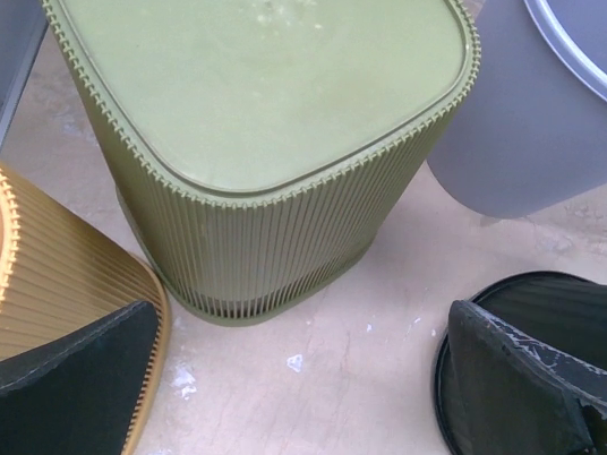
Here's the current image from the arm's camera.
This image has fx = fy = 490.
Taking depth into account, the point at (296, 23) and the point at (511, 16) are 0.188 meters apart.
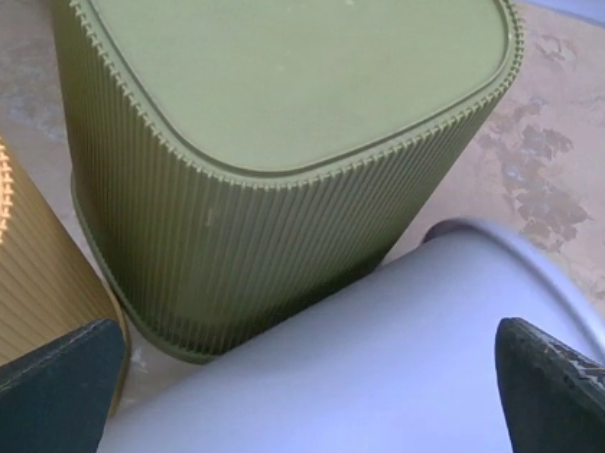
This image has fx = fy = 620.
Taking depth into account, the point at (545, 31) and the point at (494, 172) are 0.218 meters apart.
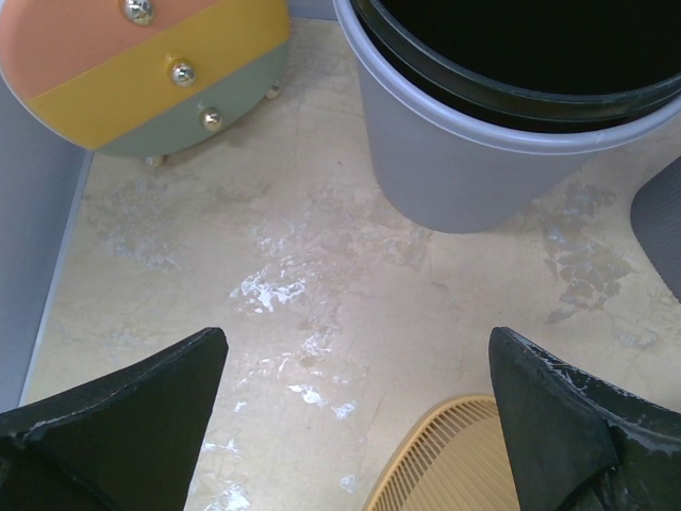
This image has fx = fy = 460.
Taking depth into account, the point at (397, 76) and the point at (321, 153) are 0.292 meters apart.
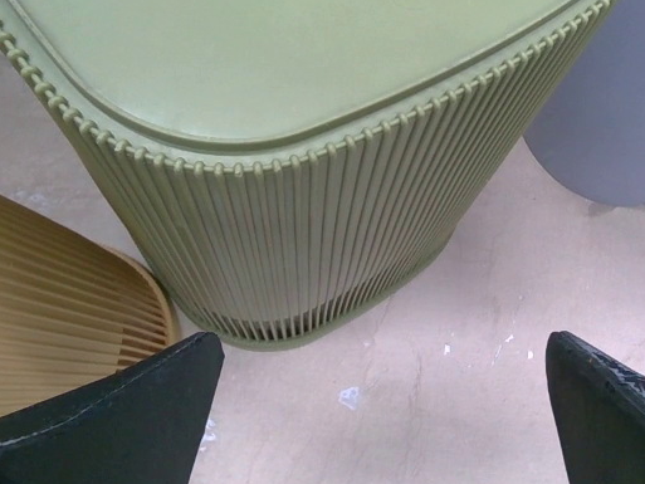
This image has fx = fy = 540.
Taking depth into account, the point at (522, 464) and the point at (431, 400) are 0.089 meters apart.
